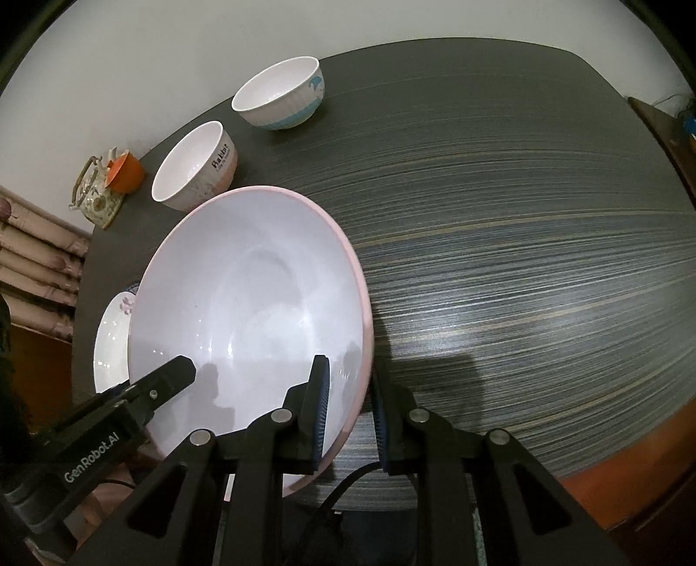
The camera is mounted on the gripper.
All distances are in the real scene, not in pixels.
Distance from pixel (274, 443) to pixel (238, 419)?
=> The distance of pixel (238, 419) from pixel (274, 443) is about 4.2 inches.
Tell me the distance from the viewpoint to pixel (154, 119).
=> The camera sees pixel (154, 119) at a depth of 13.5 inches.
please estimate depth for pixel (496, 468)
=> Pixel (496, 468) has a depth from the camera of 1.9 inches.
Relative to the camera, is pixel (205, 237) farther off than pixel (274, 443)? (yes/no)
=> Yes.
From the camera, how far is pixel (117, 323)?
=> Pixel (117, 323) is at a depth of 9.2 inches.
